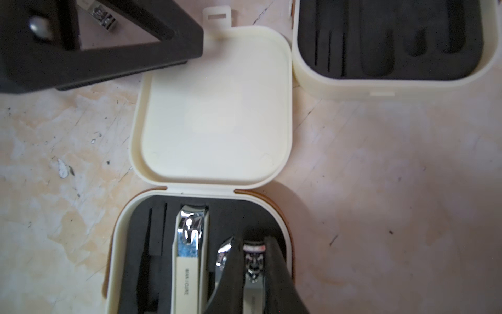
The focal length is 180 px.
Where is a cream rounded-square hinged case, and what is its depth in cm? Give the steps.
Pixel: (211, 133)
Edge pixels: (130, 160), (287, 158)
Size in the image = √((287 − 130)² + (160 − 158)²) = 157 px
Actual size ≈ 11.0 cm
Depth = focal length × actual size ÷ size in the image = 180 × 11.0 ÷ 157 = 12.6 cm
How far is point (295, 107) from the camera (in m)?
0.120
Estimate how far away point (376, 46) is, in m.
0.107
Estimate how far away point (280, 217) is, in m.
0.104
